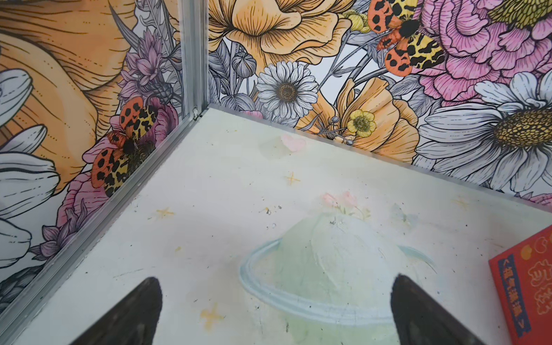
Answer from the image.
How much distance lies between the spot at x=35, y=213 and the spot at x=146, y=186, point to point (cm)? 11.2 cm
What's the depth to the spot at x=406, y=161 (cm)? 52.3 cm
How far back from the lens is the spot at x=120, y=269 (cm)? 26.5 cm
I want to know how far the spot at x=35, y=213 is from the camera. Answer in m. 0.260 m
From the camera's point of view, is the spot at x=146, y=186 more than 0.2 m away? Yes
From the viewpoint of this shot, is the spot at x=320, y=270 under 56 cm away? Yes
